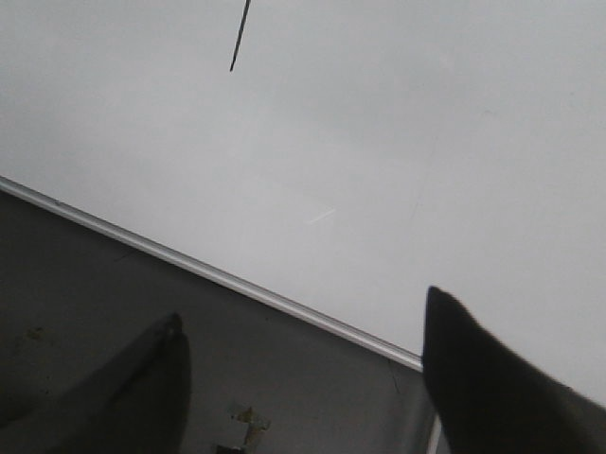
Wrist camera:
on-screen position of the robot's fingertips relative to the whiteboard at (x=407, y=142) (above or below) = Below
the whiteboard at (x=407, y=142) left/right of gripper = Right
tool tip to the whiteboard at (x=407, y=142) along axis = 275 mm
